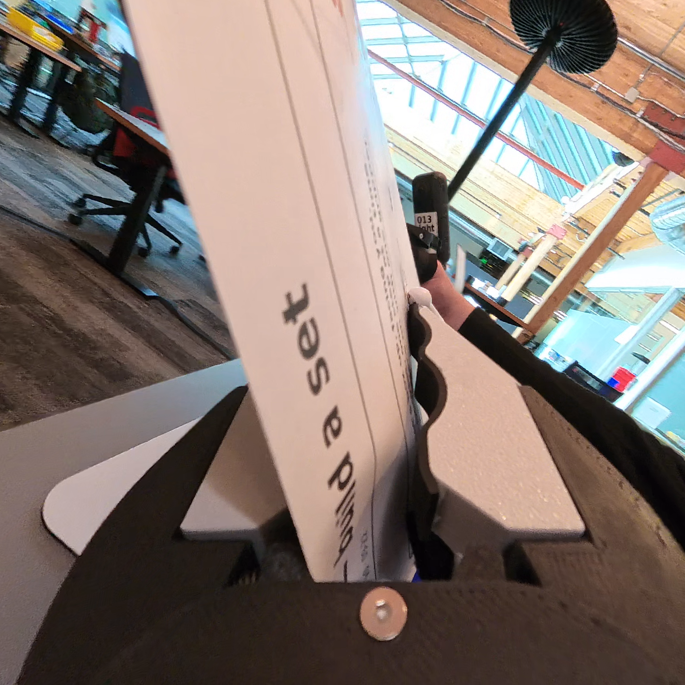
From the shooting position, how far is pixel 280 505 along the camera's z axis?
6.7 centimetres

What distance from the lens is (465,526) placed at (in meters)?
0.06

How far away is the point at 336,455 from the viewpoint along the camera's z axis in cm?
7.1

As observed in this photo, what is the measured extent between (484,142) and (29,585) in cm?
159.6

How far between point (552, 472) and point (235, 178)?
0.07 meters

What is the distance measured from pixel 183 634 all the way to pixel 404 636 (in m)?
0.03

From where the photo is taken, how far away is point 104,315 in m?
1.88

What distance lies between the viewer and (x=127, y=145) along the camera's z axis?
95.91 inches

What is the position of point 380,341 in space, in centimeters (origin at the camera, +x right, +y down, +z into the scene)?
(1.0, 0.0, 9.1)

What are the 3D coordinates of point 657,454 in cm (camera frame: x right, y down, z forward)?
(31.9, 11.3, 34.7)

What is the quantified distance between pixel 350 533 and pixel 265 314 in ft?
0.16

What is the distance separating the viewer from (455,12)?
12.137 ft

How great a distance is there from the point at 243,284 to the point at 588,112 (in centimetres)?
461.5

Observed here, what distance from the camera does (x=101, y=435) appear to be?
32.1 cm

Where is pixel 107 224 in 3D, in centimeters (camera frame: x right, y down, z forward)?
(-156.7, -79.8, 282.8)

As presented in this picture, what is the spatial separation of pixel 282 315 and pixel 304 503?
0.101 ft

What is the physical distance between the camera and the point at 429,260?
42.4cm

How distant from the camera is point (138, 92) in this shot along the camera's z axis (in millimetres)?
2501
